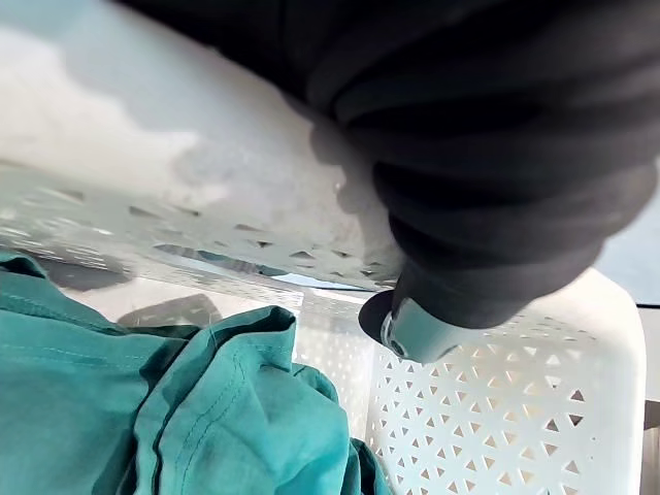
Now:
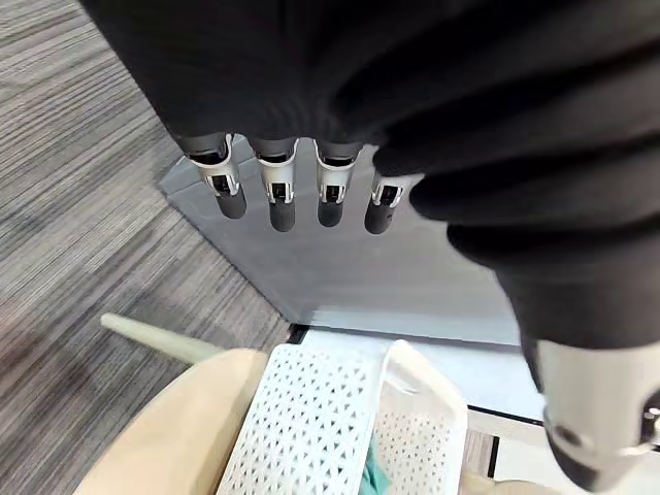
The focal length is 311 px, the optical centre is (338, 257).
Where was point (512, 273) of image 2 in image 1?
on the gripper
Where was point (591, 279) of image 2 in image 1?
on the gripper
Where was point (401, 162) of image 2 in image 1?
on the gripper
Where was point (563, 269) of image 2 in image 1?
on the gripper
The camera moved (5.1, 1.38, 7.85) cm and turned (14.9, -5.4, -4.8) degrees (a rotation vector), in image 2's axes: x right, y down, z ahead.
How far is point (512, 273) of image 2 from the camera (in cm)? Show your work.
In image 1: it moves with the camera, so can't triangulate
Depth by eye: about 6.7 cm
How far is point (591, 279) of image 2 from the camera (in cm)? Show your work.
In image 1: it moves with the camera, so can't triangulate
Depth by eye: about 6.3 cm
